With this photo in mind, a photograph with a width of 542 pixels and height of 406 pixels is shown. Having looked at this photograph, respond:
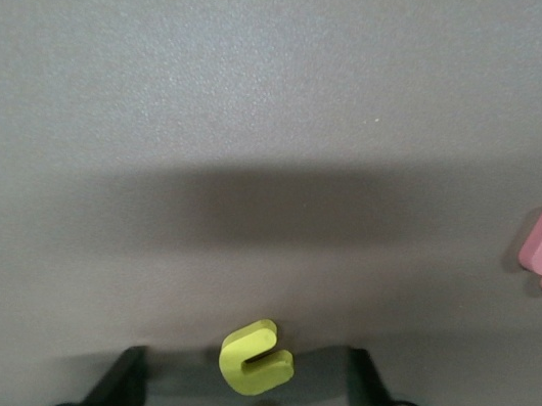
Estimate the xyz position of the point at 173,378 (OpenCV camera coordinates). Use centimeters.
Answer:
(-3.7, 6.7, 14.9)

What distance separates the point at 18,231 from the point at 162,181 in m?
0.054

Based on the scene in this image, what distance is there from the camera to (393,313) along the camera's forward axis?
0.147m

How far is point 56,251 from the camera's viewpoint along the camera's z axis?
0.456 feet

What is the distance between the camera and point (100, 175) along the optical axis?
0.135 meters

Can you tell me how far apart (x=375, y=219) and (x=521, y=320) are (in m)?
0.070

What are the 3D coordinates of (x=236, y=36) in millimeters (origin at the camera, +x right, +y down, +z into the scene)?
(-11, -54, 129)

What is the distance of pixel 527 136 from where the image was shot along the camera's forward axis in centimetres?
13.7

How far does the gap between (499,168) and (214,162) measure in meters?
0.100

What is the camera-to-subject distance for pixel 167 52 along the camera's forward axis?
0.424 feet

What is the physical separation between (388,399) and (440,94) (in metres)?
0.099

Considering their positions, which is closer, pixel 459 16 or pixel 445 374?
pixel 459 16

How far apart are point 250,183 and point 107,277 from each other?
0.061 meters

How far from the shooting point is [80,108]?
13.1 centimetres

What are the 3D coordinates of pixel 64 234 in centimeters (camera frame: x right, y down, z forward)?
(-7.2, 1.1, 13.8)

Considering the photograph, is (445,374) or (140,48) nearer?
(140,48)

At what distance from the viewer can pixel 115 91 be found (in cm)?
13.1

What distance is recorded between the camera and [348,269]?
0.470 feet

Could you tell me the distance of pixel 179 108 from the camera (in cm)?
13.2
